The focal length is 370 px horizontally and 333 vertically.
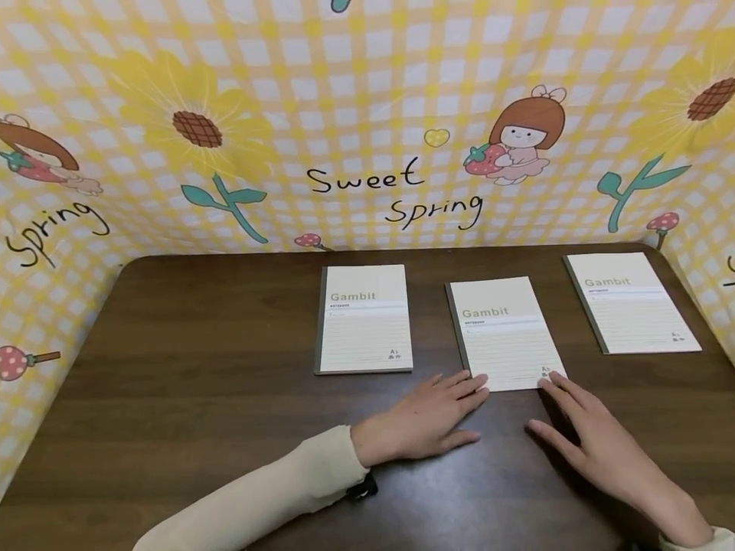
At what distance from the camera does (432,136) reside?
0.47m

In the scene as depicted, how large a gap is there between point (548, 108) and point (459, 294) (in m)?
0.33

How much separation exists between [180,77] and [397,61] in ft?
0.74

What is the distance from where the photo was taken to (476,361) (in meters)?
0.56

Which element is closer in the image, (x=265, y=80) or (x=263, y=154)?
(x=265, y=80)

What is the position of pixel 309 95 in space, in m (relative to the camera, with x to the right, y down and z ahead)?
(-0.061, -0.212, 0.398)

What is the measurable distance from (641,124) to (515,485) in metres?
0.53

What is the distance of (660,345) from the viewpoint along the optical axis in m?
0.55

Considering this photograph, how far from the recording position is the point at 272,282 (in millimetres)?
683

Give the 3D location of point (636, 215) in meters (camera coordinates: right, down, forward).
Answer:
(0.461, -0.114, 0.626)

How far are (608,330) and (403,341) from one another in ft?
1.06

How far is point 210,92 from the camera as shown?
1.324 ft

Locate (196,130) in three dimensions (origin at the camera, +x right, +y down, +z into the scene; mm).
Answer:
(-206, -195, 458)

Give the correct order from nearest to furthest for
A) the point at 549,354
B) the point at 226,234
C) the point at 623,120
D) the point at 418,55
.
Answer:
the point at 418,55
the point at 623,120
the point at 549,354
the point at 226,234

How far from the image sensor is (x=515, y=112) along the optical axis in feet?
1.51

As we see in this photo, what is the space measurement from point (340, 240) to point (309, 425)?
0.34 m

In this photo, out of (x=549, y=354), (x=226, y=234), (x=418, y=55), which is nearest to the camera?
(x=418, y=55)

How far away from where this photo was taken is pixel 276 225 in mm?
637

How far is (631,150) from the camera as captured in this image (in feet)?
1.65

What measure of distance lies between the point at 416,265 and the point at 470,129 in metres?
0.28

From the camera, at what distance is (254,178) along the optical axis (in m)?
0.53

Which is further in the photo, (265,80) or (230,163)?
(230,163)

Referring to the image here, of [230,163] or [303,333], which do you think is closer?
[230,163]
